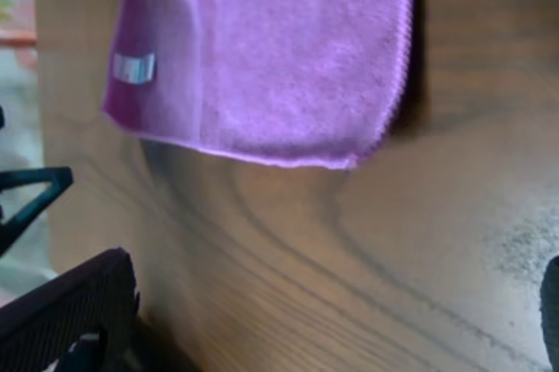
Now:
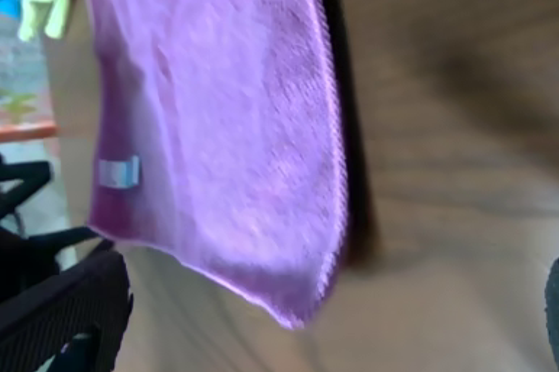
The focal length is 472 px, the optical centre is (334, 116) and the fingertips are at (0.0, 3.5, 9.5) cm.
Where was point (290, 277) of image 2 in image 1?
[329, 144]
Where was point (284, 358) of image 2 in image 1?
[298, 226]
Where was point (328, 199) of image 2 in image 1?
[385, 69]
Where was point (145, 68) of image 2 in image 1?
out of view
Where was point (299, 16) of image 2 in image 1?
out of view
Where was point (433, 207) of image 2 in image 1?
[486, 73]
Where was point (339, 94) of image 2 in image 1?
out of view
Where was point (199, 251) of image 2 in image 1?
[219, 138]
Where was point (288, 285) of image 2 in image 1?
[327, 151]
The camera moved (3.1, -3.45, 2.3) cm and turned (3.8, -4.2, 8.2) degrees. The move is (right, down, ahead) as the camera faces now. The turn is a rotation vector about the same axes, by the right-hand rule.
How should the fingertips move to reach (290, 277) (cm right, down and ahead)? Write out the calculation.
In image 1: (329, 144)
Lens distortion: small
Corrected for the turn = (329, 144) rotated by (-3.8, 4.2, -8.2) degrees = (370, 174)
Disparity in y = 174 - 277 = -103 px
Pixels from centre = 174 - 116 = 58 px
Depth = (focal length * move down - pixels from centre * move ahead) / disparity = (472 * (-3.45) - 58 * 2.3) / (-103) = (-1628.4 - 133.4) / (-103) = -1761.8 / (-103) = 17.1 cm
Right of the camera = (x - centre x) * depth / focal length = (290 - 334) * 17.1 / 472 = -1.6 cm
Down from the camera = (y - centre y) * depth / focal length = (277 - 116) * 17.1 / 472 = 5.8 cm
From the fingertips = (right, down, depth) - fingertips = (-1.6, 5.8, 17.1) - (0.0, 3.5, 9.5) = (-1.6, 2.3, 7.6) cm
Between the fingers? no
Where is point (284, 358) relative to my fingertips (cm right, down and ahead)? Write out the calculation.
In image 1: (298, 226)
Lens distortion: small
Corrected for the turn = (298, 226) rotated by (-3.8, 4.2, -8.2) degrees = (351, 261)
Disparity in y = 261 - 358 = -97 px
Pixels from centre = 261 - 116 = 145 px
Depth = (focal length * move down - pixels from centre * move ahead) / disparity = (472 * (-3.45) - 145 * 2.3) / (-97) = (-1628.4 - 333.5) / (-97) = -1961.9 / (-97) = 20.2 cm
Right of the camera = (x - centre x) * depth / focal length = (284 - 334) * 20.2 / 472 = -2.1 cm
Down from the camera = (y - centre y) * depth / focal length = (358 - 116) * 20.2 / 472 = 10.4 cm
From the fingertips = (right, down, depth) - fingertips = (-2.1, 10.4, 20.2) - (0.0, 3.5, 9.5) = (-2.1, 6.9, 10.7) cm
Between the fingers? no
